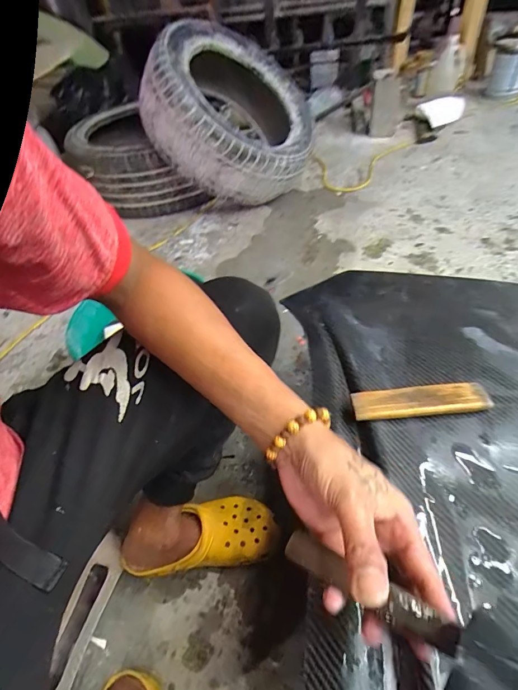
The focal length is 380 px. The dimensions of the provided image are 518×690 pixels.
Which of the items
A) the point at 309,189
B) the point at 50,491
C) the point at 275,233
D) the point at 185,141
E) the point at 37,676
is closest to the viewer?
the point at 37,676

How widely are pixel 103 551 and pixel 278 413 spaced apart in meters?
0.439

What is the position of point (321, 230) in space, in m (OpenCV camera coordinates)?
(0.216, -0.396, 1.308)

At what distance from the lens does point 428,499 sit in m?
0.379

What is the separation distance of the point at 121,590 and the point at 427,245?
1153 mm

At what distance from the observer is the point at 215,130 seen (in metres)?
1.116

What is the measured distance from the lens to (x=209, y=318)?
1.175 feet

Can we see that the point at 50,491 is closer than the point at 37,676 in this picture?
No

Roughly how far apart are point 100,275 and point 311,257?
97.2cm

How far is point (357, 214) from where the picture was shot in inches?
52.83

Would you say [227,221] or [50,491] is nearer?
[50,491]

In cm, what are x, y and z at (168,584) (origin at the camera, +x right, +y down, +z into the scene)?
(-15.3, 40.4, 63.6)

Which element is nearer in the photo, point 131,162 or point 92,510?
point 92,510

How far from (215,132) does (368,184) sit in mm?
646

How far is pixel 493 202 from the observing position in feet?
4.178

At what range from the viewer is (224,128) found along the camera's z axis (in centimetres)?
112.1

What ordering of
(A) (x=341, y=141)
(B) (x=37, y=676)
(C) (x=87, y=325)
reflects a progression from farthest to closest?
(A) (x=341, y=141) → (C) (x=87, y=325) → (B) (x=37, y=676)

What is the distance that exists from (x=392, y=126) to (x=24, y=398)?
6.490 ft

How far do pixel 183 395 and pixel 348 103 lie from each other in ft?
7.158

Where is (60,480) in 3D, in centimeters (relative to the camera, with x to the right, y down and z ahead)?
(-20.9, 14.3, 39.7)

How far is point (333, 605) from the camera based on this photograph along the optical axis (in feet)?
0.854

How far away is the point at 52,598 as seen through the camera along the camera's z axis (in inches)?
14.14

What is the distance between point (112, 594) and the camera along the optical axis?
0.614 meters
